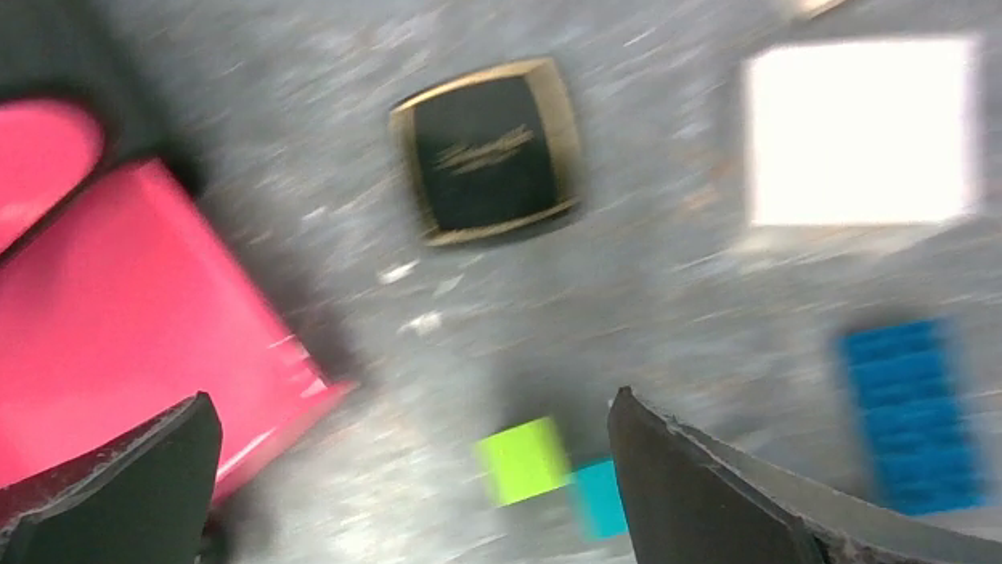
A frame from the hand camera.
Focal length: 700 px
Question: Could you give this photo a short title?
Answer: Colourful objects on a grey surface

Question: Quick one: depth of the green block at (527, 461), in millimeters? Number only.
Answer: 247

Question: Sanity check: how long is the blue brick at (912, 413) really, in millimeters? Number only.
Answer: 63

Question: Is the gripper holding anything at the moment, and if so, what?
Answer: Nothing that can be seen

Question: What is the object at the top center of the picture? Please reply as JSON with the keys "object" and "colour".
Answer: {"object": "square item with a gold rim and gold script on top", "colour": "black and gold"}

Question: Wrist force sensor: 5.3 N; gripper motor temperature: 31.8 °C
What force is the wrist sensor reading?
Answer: The wrist force sensor reads 5.3 N.

